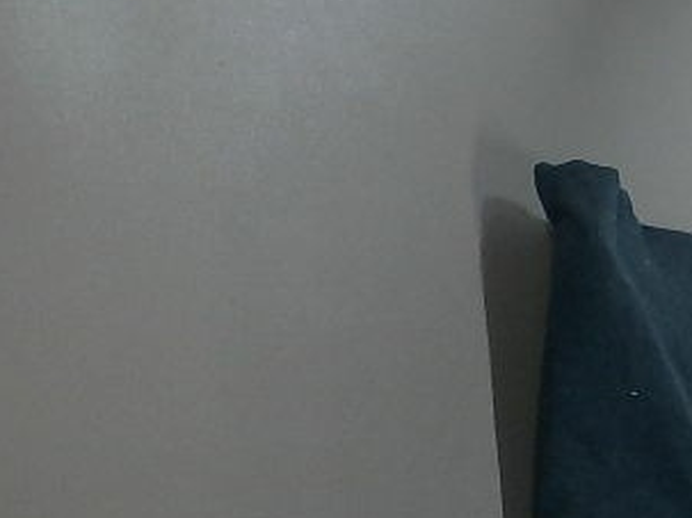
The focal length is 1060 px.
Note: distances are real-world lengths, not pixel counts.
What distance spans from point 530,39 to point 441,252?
108 mm

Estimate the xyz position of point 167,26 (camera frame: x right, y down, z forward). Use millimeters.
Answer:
(-60, -79, 356)

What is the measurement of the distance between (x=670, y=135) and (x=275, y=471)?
9.30 inches

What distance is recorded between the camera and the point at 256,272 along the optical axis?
0.35 meters

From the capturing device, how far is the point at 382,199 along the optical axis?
37.9 centimetres

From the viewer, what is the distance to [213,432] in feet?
1.07

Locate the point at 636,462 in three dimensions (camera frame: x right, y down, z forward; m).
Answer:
(0.099, 0.069, 0.369)

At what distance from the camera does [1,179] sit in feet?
1.03

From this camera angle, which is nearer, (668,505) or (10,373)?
(10,373)

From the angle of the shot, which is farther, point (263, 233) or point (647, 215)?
point (647, 215)

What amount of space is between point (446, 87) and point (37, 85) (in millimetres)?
157

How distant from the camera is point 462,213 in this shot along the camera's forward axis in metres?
0.40

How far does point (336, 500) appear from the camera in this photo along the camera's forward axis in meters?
0.34

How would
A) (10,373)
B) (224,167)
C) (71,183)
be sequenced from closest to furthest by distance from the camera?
1. (10,373)
2. (71,183)
3. (224,167)

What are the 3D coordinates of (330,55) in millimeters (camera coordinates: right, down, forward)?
(-6, -74, 385)

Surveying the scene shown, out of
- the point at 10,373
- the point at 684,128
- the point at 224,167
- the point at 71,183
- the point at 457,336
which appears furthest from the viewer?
the point at 684,128

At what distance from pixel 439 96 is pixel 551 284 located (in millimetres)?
83

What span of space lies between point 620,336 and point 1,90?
0.22 meters

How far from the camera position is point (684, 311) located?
1.379 ft

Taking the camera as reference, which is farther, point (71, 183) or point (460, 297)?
point (460, 297)

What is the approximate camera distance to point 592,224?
384 millimetres

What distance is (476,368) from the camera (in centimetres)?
37.9

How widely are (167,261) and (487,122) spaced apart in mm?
146
